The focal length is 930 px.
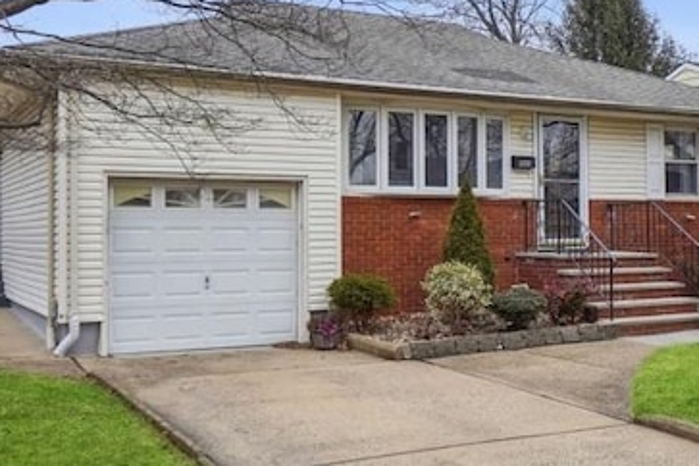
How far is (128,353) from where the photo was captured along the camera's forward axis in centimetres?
1179

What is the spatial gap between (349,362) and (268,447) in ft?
13.3

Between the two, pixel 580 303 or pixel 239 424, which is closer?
pixel 239 424

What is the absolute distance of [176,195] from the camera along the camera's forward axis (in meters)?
12.2

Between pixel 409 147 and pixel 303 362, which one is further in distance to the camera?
pixel 409 147

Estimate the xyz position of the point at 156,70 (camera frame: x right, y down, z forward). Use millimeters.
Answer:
(-1593, -1355, 7934)

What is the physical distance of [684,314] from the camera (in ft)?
43.0

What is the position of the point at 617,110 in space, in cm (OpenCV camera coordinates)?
(430, -197, 1462)

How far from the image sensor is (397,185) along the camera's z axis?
13386 millimetres

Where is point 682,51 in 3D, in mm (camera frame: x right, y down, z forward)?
(11940, -6544, 32411)

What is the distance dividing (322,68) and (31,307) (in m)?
5.75

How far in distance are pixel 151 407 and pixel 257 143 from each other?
4875 mm

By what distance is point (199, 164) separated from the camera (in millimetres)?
11922

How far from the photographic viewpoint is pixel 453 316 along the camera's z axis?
12038mm

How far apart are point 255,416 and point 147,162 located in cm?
483

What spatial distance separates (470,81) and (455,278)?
11.2ft

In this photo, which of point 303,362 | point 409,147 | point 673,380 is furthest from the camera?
point 409,147

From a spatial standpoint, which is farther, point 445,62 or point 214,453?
point 445,62

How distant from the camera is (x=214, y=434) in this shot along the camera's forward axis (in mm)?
7272

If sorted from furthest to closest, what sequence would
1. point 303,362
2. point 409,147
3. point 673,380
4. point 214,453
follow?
point 409,147 → point 303,362 → point 673,380 → point 214,453

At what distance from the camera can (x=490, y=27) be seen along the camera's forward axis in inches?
1295

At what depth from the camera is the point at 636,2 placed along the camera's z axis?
3158 cm

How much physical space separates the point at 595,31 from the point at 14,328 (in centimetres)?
2335
